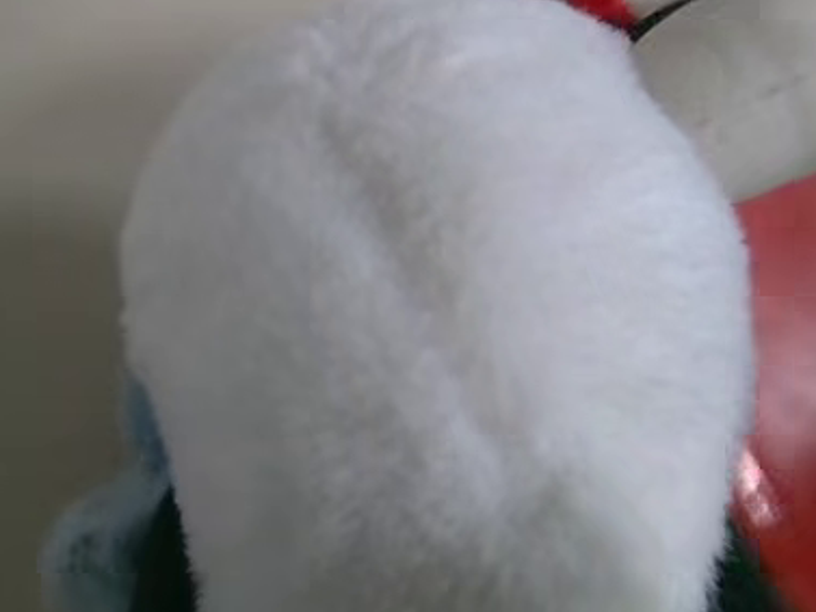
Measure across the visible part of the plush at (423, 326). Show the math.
Physical size ≈ 5.4 cm
Opposite edges: (124, 232), (745, 429)
Size in pixels = √((745 − 124)² + (429 − 232)²) = 651 px
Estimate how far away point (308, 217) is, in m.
0.06
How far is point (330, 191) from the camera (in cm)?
6.5
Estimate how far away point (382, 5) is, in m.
0.08
